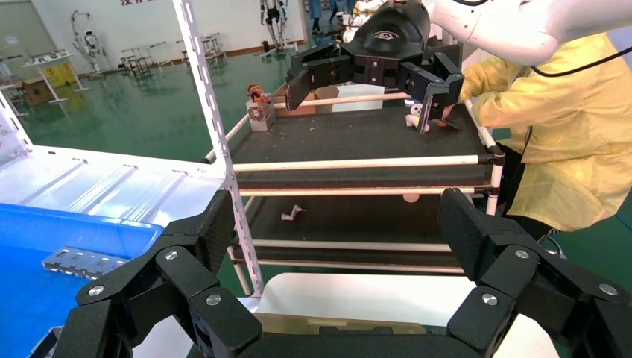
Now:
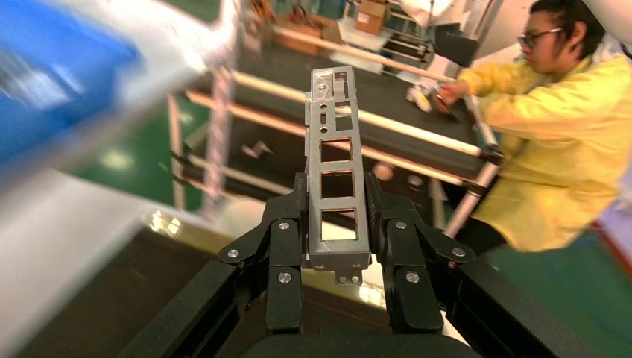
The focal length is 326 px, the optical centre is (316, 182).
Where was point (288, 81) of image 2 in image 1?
[298, 149]
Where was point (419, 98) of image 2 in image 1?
[416, 121]
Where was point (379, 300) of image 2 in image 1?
hidden
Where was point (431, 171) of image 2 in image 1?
[444, 189]
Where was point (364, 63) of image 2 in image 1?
[364, 105]
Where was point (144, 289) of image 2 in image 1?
out of view
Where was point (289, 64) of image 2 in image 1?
[295, 133]
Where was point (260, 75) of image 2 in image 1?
[272, 154]
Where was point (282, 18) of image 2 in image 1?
[278, 94]
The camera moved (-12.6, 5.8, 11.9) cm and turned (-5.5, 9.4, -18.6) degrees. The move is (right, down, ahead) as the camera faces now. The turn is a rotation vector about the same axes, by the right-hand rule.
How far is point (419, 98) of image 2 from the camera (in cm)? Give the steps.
In image 1: (416, 121)
Lens distortion: small
With the camera's turn undone = (416, 121) rotated by (5.5, -9.4, 18.6) degrees = (381, 118)
Disparity in x = 381 - 419 = -38 px
Pixels from centre = 381 - 316 = 65 px
Depth = (focal length × move right - pixels from centre × move ahead) / disparity = (326 × (-12.6) - 65 × 11.9) / (-38) = (-4107.6 - 773.5) / (-38) = -4881.1 / (-38) = 128.5 cm
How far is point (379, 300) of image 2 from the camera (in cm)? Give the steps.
In image 1: hidden, so can't triangulate
Depth ≈ 52.8 cm
